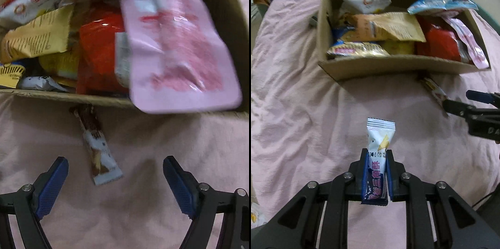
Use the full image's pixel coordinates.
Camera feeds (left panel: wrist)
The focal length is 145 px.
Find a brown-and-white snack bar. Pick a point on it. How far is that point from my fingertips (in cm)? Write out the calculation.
Where the fingertips would meet: pixel (117, 159), depth ≈ 12.9 cm
Brown-and-white snack bar: pixel (98, 146), depth ≈ 14.7 cm
Forward = object depth - fingertip depth = 14.7 - 12.9 = 1.8 cm
Right of the fingertips ≈ -1.9 cm
Down from the fingertips ≈ -0.9 cm
Distance = √(forward² + right² + down²) = √(1.8² + (-1.9)² + (-0.9)²) = 2.8 cm
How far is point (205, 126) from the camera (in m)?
0.139
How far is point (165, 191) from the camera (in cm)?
12.8
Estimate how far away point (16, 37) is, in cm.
13.2
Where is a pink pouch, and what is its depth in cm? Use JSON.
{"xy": [173, 46], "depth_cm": 7.6}
